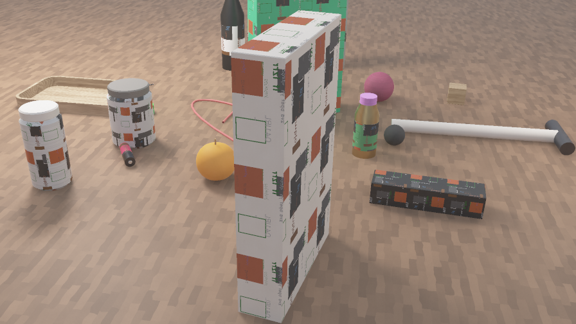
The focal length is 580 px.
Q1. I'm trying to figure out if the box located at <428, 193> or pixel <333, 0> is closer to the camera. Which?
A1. the box located at <428, 193>

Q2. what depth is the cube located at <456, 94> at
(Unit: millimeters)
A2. about 1286 millimetres

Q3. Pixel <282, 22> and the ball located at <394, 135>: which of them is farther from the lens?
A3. the ball located at <394, 135>

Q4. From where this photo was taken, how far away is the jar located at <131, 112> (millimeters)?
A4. about 1025 millimetres

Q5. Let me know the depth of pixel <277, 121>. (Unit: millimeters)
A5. about 549 millimetres

